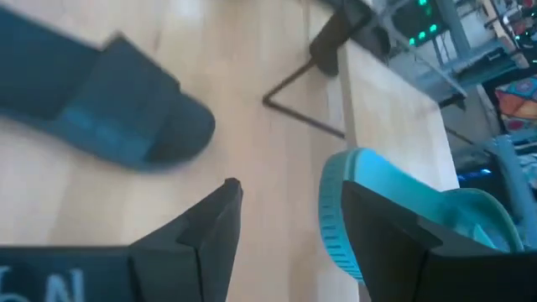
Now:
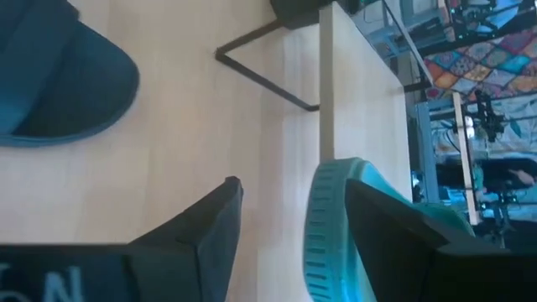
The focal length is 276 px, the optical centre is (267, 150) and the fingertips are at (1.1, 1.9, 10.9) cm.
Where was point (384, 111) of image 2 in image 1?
[418, 129]
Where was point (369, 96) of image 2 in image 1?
[398, 119]
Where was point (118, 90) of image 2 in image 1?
[201, 132]
